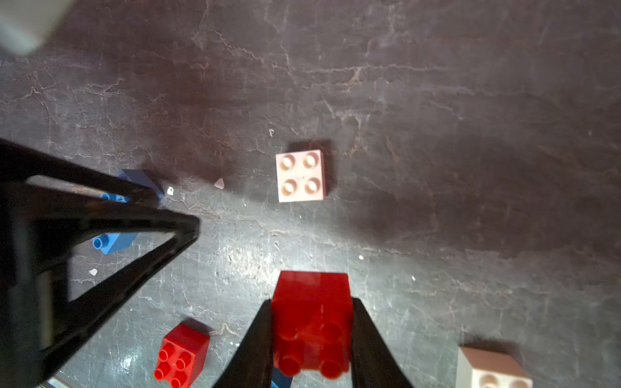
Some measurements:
the point at <271, 162> distance from the red brick near <312, 322> ... 11.7 centimetres
the point at <343, 280> distance from the point at <321, 36> ... 15.9 centimetres
the point at <134, 202> distance from the point at <512, 139> ... 25.7 centimetres
